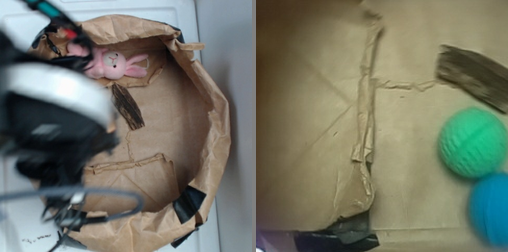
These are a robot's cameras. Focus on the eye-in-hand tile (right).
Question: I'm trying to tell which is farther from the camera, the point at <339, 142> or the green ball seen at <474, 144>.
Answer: The point at <339, 142>

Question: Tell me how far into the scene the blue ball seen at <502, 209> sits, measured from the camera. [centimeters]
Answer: About 18.5cm

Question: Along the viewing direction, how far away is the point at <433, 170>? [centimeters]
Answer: About 21.8cm

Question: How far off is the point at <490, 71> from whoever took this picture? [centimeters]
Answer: About 20.6cm

